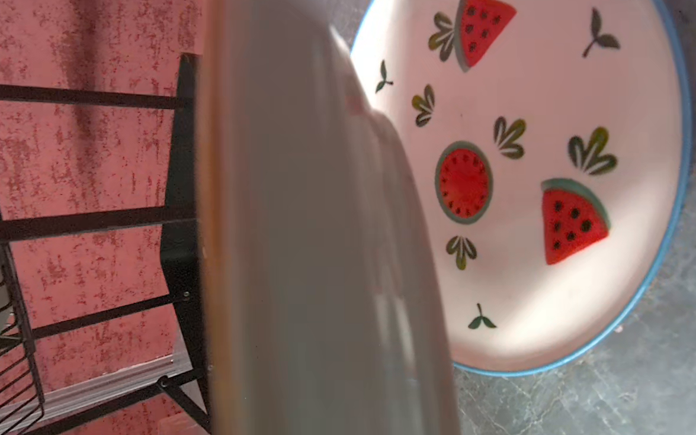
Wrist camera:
The camera is separated from the point at (672, 134) by 12.7 centimetres.
Between the point at (343, 5) and the point at (394, 62), the one more in the foreground is the point at (394, 62).
Measured from the camera, the point at (611, 212) is 14.7 centimetres away.
The z-distance from the camera to the point at (2, 105) is 50.6 centimetres.
The estimated depth of the point at (42, 138) from the camera is 54.9 centimetres.
The camera's distance to the point at (69, 129) comes out to 55.6 centimetres.
The Euclidean distance from the point at (394, 62) to the point at (343, 5) measures 7.9 centimetres.
